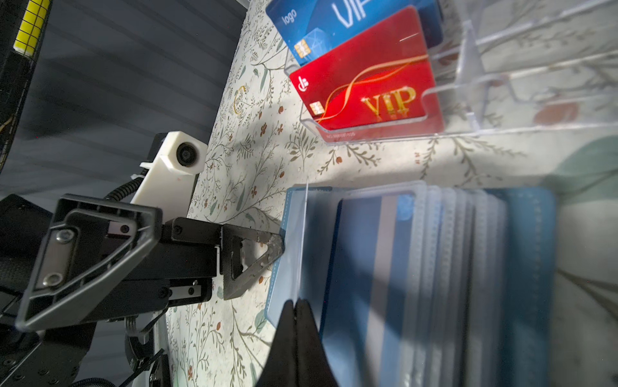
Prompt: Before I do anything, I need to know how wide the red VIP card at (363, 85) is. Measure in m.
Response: My estimate is 0.044 metres.

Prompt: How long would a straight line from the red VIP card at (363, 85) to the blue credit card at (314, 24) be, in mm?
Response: roughly 43 millimetres

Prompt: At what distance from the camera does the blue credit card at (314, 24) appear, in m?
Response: Roughly 0.121 metres.

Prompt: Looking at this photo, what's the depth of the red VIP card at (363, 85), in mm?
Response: 116 millimetres from the camera.

